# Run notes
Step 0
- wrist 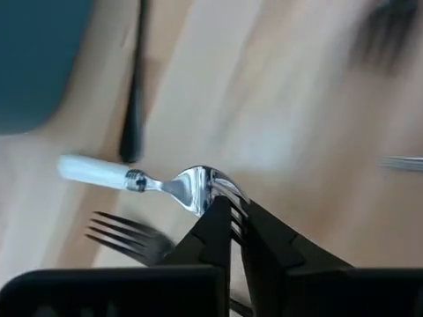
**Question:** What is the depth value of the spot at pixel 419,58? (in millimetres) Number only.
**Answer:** 137

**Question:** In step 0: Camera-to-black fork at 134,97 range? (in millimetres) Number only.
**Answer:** 186

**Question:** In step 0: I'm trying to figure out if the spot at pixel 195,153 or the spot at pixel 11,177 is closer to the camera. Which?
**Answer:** spot at pixel 195,153

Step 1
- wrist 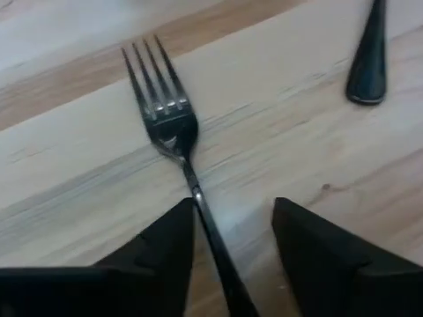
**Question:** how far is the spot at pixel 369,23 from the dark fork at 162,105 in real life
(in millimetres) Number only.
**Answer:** 98

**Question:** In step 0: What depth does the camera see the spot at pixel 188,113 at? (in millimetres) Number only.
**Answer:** 173

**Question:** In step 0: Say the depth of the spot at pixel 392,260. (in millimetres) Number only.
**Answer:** 137

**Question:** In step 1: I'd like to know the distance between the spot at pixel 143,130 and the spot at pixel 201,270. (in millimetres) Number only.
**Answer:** 61

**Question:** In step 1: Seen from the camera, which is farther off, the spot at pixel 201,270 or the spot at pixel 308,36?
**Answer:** spot at pixel 308,36

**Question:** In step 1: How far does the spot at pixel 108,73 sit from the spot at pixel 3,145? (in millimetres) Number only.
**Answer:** 57

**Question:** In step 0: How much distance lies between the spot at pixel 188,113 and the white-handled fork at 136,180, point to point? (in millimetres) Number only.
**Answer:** 53

